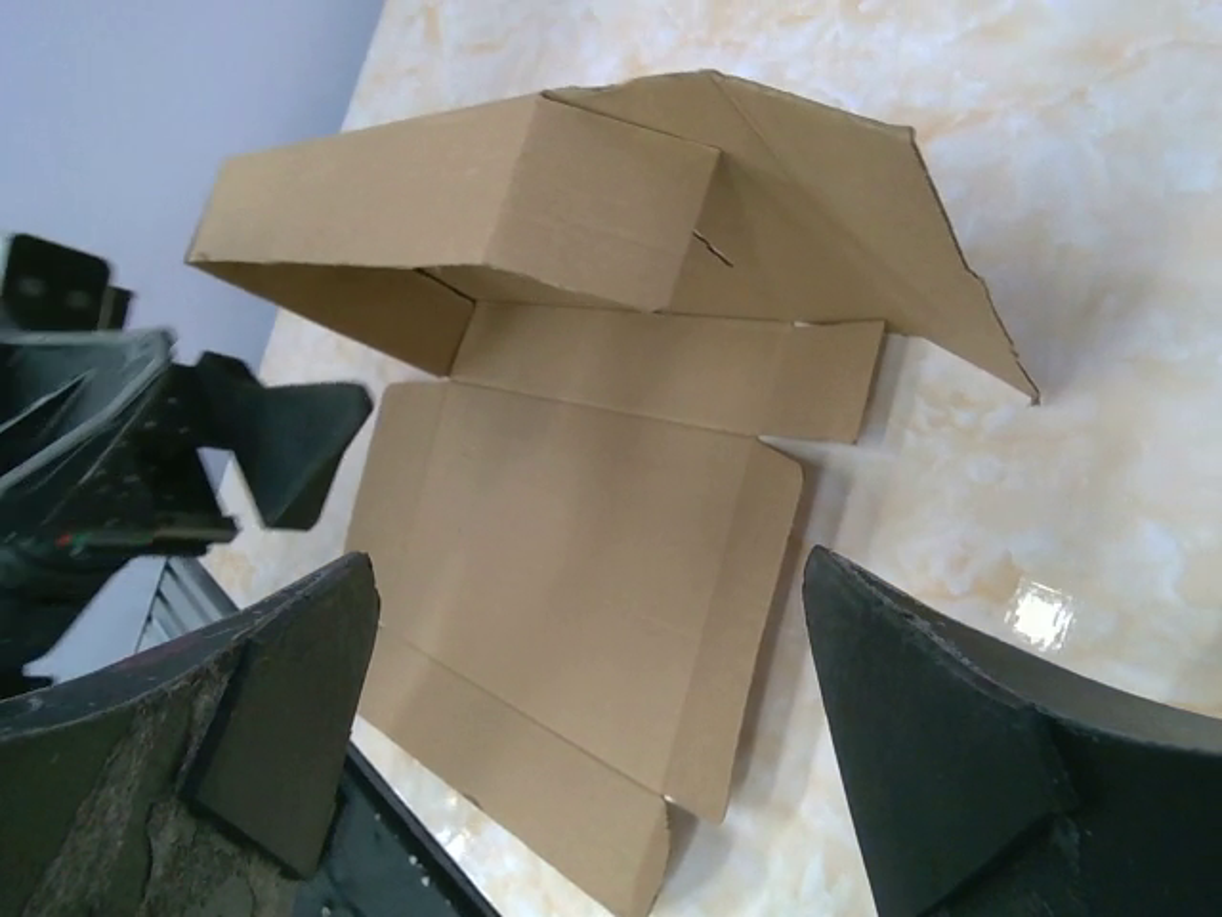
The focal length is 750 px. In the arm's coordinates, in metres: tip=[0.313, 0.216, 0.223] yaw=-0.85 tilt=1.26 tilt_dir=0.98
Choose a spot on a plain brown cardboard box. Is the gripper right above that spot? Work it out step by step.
Plain brown cardboard box: at (655, 272)
Going straight down, the gripper lands at: (913, 631)
Error right in the picture ~ -0.018 m
Error up in the picture ~ 0.098 m
Picture right, in the arm's axes = (cos(yaw), sin(yaw)) = (cos(-0.85), sin(-0.85)) = (0.660, -0.751)
Picture up, in the arm's axes = (-sin(yaw), cos(yaw)) = (0.751, 0.660)
Move = error right * picture right + error up * picture up = -0.018 * (0.660, -0.751) + 0.098 * (0.751, 0.660) = (0.062, 0.078) m
Goal = tip + move = (0.313, 0.216) + (0.062, 0.078) = (0.375, 0.294) m
Distance to move = sqrt(0.062**2 + 0.078**2) = 0.100 m
Lined up (within 0.02 m)? 0.100 >= 0.02, so no
